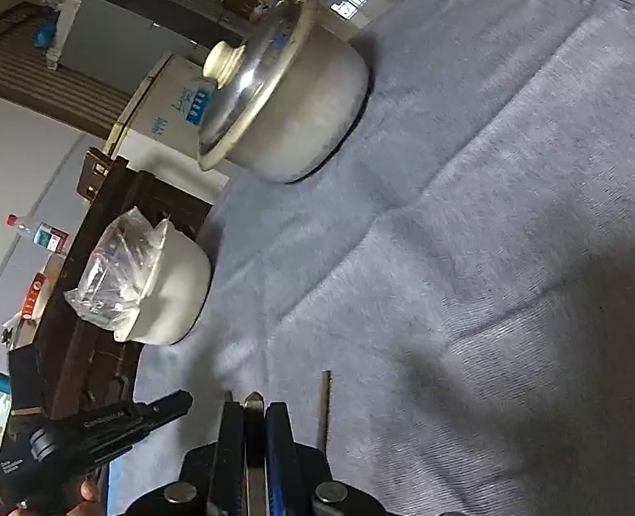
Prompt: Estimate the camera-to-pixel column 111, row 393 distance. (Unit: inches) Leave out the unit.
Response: 23.6

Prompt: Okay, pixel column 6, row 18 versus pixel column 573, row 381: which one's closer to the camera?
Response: pixel column 573, row 381

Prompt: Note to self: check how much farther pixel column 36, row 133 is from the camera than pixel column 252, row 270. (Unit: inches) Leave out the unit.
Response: 60.1

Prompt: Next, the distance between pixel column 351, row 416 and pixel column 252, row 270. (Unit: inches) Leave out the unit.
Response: 9.2

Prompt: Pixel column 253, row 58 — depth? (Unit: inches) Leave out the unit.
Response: 12.7

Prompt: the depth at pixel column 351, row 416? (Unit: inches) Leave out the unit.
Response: 8.5

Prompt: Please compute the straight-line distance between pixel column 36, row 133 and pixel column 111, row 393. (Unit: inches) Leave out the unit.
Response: 84.9

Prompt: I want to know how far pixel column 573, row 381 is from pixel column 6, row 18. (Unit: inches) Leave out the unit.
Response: 163.7

